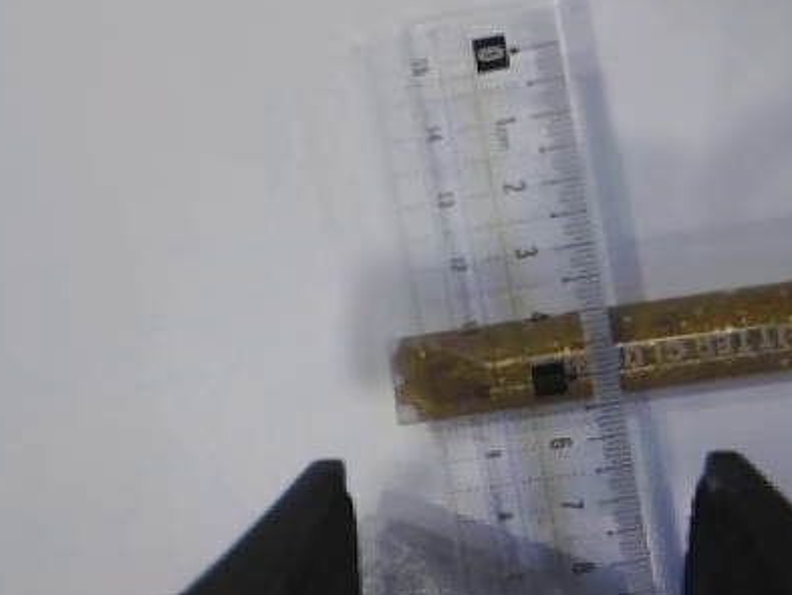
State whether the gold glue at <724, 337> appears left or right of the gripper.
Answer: right
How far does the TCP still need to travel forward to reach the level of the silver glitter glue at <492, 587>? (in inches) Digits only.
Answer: 1.0
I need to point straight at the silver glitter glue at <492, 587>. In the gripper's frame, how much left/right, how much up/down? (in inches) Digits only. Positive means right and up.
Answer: -0.1, -1.5
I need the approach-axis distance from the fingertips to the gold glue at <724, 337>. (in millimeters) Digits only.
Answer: 33
